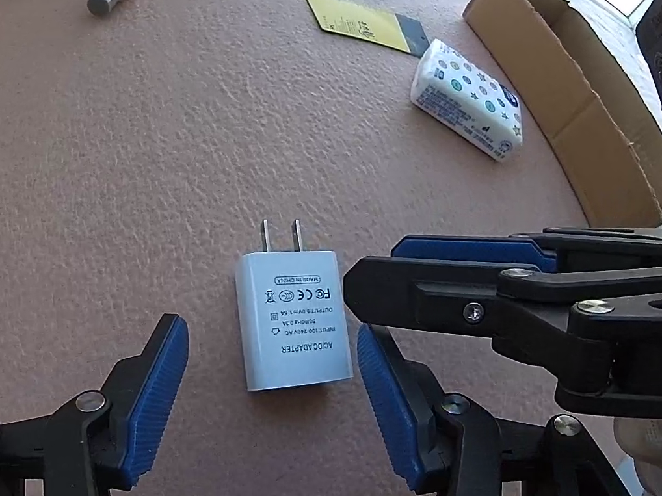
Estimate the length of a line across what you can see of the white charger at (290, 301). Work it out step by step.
True size ≈ 4.7 cm
Edges: (284, 251), (300, 385)
Size in the image = √((300 − 284)² + (385 − 251)²) = 135 px
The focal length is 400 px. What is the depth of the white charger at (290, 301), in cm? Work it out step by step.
Depth = focal length × true size ÷ size in the image = 400 × 4.7 ÷ 135 = 13.9 cm
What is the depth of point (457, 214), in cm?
20.0
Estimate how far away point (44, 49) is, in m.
0.178
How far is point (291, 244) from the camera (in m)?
0.167
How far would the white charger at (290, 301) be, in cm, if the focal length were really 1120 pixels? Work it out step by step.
Depth = focal length × true size ÷ size in the image = 1120 × 4.7 ÷ 135 = 39.0 cm
